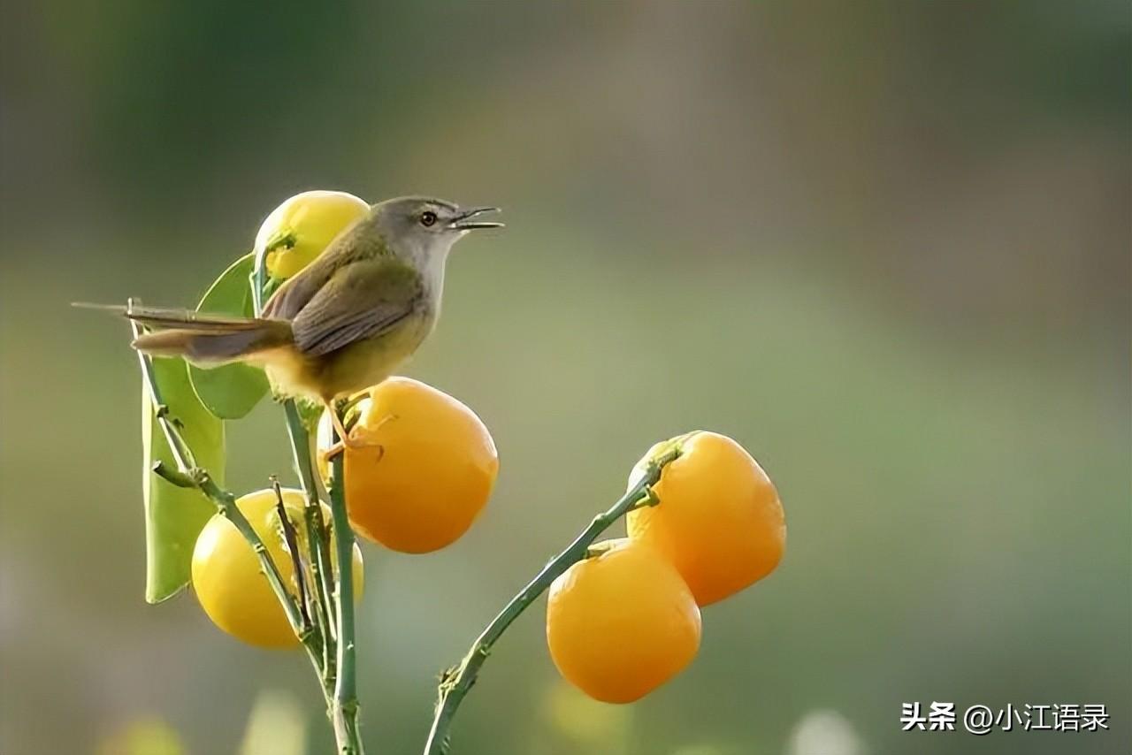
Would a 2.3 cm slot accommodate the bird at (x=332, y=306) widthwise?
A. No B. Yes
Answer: A.
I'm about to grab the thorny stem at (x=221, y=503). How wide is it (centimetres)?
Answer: 0.5 cm.
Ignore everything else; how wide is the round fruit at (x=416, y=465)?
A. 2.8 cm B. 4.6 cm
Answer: B.
